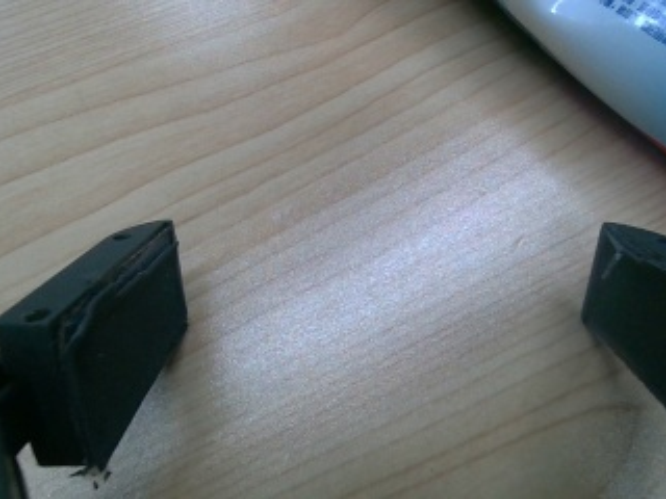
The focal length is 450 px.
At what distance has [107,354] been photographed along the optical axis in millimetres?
68

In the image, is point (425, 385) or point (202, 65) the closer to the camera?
point (425, 385)

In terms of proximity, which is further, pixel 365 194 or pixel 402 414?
pixel 365 194

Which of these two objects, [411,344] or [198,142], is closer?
[411,344]

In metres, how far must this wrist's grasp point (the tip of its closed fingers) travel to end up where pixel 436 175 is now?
0.026

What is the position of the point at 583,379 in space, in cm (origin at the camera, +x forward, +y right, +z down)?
(9.8, 5.6, 2.9)

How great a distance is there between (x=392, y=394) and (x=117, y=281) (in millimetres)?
60

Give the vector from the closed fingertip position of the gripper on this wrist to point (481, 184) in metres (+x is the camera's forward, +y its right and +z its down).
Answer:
(0.007, 0.024, -0.019)

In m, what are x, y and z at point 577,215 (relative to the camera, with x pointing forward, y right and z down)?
(0.114, 0.064, -0.009)

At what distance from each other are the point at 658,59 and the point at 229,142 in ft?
0.349

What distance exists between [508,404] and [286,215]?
6.8 cm

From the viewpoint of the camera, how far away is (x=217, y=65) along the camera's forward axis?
0.134 m

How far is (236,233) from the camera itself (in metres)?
0.113

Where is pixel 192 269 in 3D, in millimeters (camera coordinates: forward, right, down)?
(110, -33, 5)

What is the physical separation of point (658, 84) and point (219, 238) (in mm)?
111

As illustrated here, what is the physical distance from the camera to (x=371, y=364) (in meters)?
0.101

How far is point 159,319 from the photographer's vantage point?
0.084 m

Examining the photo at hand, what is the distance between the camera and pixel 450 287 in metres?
0.107

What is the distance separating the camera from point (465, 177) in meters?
0.118

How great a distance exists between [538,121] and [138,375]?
0.386ft

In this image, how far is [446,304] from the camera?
105 millimetres

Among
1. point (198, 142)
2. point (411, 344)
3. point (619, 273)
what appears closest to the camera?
point (619, 273)

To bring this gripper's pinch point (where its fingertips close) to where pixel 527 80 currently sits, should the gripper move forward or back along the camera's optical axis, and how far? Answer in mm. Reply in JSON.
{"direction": "forward", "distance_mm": 20}

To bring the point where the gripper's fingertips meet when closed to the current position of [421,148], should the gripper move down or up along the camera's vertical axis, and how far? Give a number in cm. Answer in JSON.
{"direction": "up", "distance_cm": 3.0}

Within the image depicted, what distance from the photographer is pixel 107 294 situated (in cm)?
6.8

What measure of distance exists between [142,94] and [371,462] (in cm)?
11.4

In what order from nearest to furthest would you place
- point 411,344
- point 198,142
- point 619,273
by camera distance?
point 619,273 < point 411,344 < point 198,142
